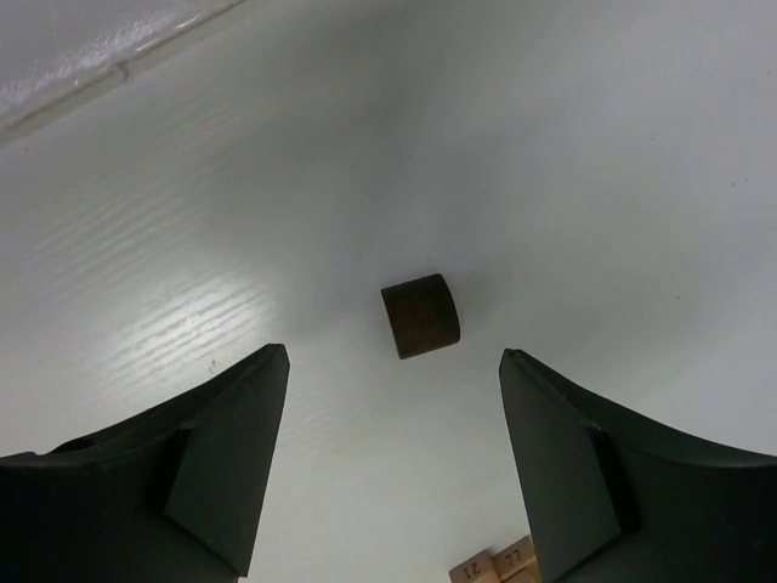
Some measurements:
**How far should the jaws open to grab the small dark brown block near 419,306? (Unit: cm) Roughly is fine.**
3 cm

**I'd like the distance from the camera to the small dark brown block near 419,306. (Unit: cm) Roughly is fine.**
22 cm

